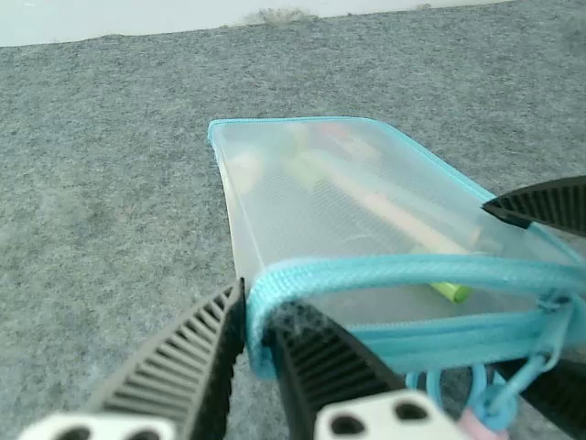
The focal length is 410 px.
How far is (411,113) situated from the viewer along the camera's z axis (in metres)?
0.35

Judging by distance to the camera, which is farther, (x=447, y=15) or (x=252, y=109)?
(x=447, y=15)

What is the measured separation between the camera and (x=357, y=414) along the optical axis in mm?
72

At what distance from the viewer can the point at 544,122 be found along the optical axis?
33.7 centimetres

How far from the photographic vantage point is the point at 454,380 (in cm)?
20.0

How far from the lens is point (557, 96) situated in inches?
14.12

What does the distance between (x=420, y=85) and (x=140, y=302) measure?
0.988ft

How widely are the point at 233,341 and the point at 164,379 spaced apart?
23mm

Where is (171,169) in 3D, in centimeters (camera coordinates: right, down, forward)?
(-9.1, -4.0, 31.4)

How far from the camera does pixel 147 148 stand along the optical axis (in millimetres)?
331

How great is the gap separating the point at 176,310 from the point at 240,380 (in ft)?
0.19

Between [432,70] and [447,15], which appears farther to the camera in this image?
[447,15]

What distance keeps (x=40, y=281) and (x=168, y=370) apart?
0.21m

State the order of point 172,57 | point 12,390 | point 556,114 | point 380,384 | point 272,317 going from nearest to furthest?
point 380,384, point 272,317, point 12,390, point 556,114, point 172,57

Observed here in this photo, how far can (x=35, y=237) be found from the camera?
275 mm

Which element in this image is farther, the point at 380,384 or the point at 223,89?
the point at 223,89

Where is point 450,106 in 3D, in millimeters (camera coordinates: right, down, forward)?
(137, -99, 357)

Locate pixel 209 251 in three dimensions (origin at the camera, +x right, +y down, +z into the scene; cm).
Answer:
(-5.2, 1.9, 26.2)

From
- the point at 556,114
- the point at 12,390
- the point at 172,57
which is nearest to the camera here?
the point at 12,390

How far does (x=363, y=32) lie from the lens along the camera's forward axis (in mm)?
443

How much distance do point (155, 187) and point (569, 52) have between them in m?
0.41

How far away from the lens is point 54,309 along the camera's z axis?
24.0 centimetres

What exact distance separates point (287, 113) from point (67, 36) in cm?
26.1
